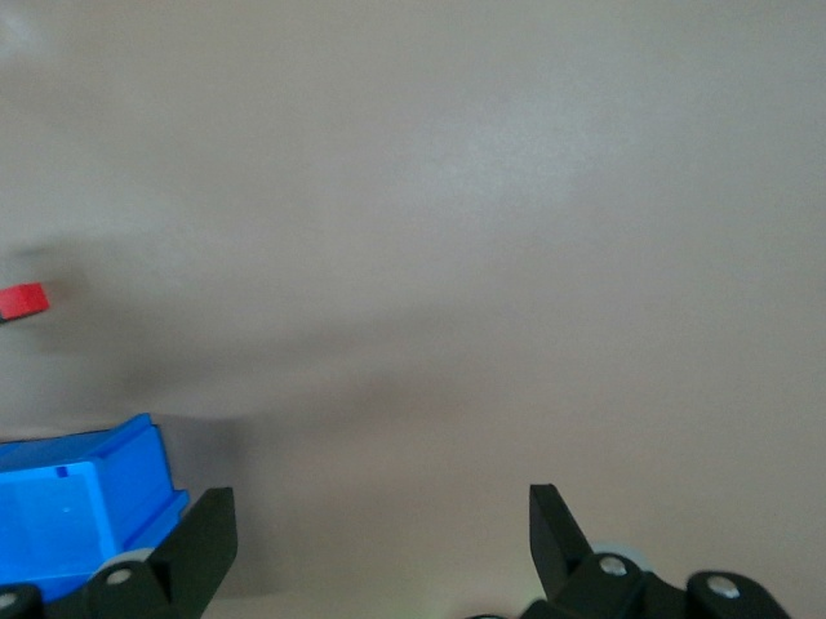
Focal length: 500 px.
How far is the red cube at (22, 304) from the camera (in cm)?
62.5
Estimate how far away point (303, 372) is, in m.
0.651
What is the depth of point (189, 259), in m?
0.636
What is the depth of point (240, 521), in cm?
69.3
